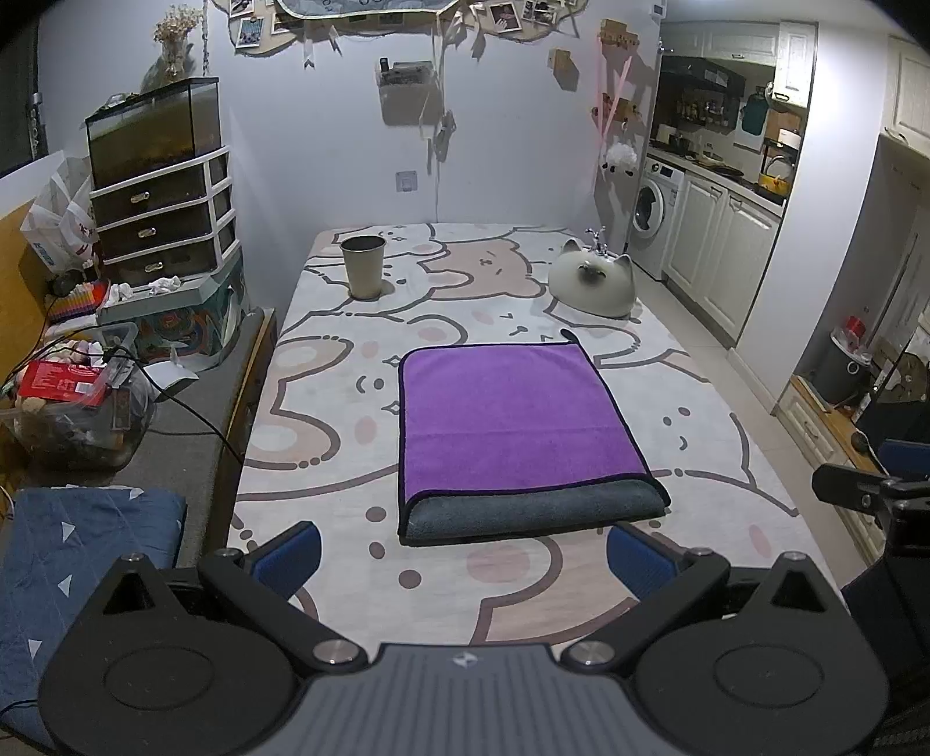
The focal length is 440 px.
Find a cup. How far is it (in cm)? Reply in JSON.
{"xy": [363, 253], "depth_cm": 70.5}
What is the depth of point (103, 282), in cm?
78.2
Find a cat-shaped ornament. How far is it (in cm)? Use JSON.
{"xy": [592, 279], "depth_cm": 74.4}
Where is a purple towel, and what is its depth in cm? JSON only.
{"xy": [492, 418], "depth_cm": 55.6}
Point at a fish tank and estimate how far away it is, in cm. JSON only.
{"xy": [156, 129], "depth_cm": 60.8}
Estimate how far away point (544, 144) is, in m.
0.98
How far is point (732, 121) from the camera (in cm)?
201.4
